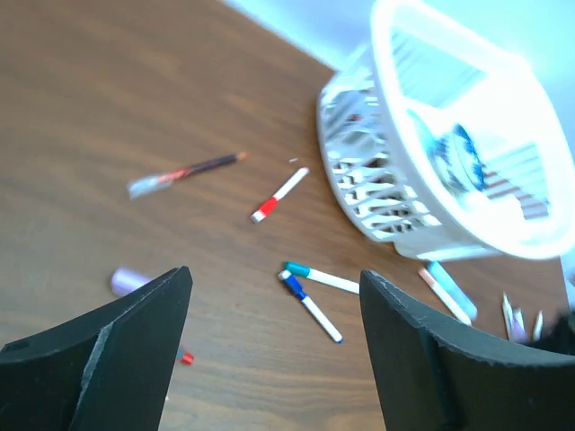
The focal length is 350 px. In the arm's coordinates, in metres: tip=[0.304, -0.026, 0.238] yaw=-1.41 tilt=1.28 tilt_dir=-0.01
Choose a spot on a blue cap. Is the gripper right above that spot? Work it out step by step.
Blue cap: pixel (288, 278)
Going straight down, the gripper lands at: (167, 324)
Offset right in the picture ≈ 0.124 m
Offset up in the picture ≈ 0.055 m
Picture right, in the arm's axes = (cos(yaw), sin(yaw)) = (cos(-1.41), sin(-1.41)) = (0.160, -0.987)
Picture up, in the arm's axes = (-sin(yaw), cos(yaw)) = (0.987, 0.160)
Move = offset right * picture right + offset up * picture up = 0.124 * (0.160, -0.987) + 0.055 * (0.987, 0.160) = (0.074, -0.114) m
New position = tip + move = (0.304, -0.026) + (0.074, -0.114) = (0.378, -0.140) m
Length of the move = sqrt(0.074^2 + (-0.114)^2) = 0.136 m
Lined up (within 0.02 m)? 0.136 >= 0.02, so no
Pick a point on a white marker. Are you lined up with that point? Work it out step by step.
White marker: pixel (264, 210)
Going straight down, the gripper lands at: (167, 324)
Offset right in the picture ≈ 0.090 m
Offset up in the picture ≈ 0.132 m
Picture right, in the arm's axes = (cos(yaw), sin(yaw)) = (cos(-1.41), sin(-1.41)) = (0.160, -0.987)
Picture up, in the arm's axes = (-sin(yaw), cos(yaw)) = (0.987, 0.160)
Move = offset right * picture right + offset up * picture up = 0.090 * (0.160, -0.987) + 0.132 * (0.987, 0.160) = (0.145, -0.068) m
New position = tip + move = (0.304, -0.026) + (0.145, -0.068) = (0.449, -0.094) m
Length of the move = sqrt(0.145^2 + (-0.068)^2) = 0.160 m
Lined up (within 0.02 m)? 0.160 >= 0.02, so no
